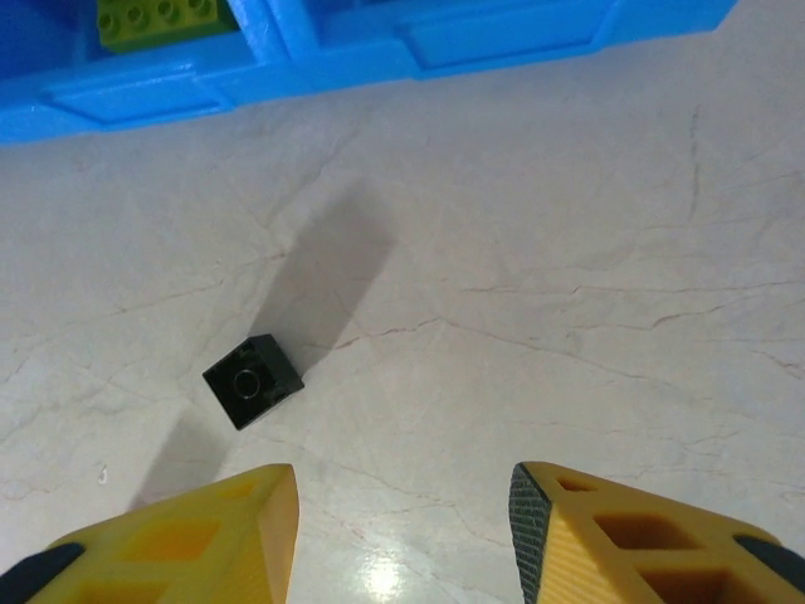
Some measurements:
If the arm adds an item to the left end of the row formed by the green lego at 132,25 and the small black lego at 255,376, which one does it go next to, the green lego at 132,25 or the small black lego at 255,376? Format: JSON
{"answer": "the green lego"}

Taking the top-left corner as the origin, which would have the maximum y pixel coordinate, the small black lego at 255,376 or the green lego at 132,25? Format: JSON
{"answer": "the small black lego"}

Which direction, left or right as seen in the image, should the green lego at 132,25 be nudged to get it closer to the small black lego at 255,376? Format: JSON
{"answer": "right"}

